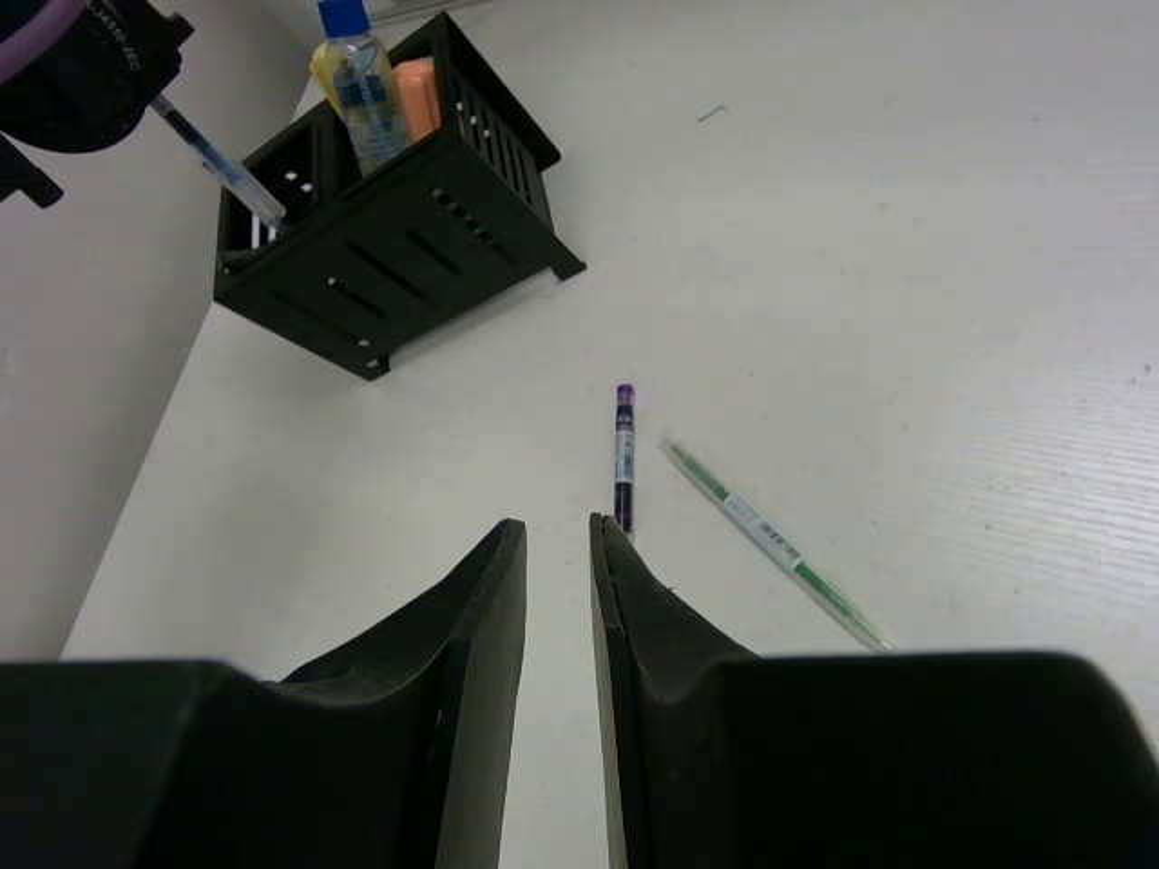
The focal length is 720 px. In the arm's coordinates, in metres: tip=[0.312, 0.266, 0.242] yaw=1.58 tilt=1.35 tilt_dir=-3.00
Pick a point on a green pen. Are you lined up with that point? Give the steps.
Green pen: pixel (734, 507)
Going straight down, the gripper lands at: (811, 659)
Error right in the image ≈ -0.026 m
Error up in the image ≈ 0.074 m
Image right, in the arm's axes = (cos(yaw), sin(yaw)) = (cos(1.58), sin(1.58)) = (-0.009, 1.000)
Image up, in the arm's axes = (-sin(yaw), cos(yaw)) = (-1.000, -0.009)
Move = error right × image right + error up × image up = -0.026 × (-0.009, 1.000) + 0.074 × (-1.000, -0.009) = (-0.074, -0.027) m
Goal = tip + move = (0.312, 0.266) + (-0.074, -0.027) = (0.238, 0.239) m
Distance to move = √((-0.074)² + (-0.027)²) = 0.079 m
Lined up (within 0.02 m)? 0.079 ≥ 0.02, so no
